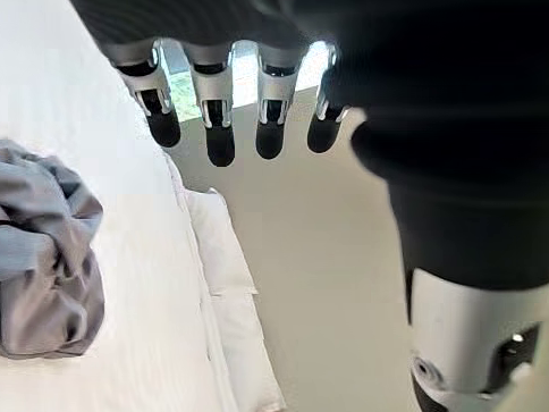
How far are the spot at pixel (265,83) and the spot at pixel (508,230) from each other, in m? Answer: about 0.114m
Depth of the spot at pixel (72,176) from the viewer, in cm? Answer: about 37.5cm
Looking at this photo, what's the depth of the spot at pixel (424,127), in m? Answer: about 0.071m
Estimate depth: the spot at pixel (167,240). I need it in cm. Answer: about 107.1cm
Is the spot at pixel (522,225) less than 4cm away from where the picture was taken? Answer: no
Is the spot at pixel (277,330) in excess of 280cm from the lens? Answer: no
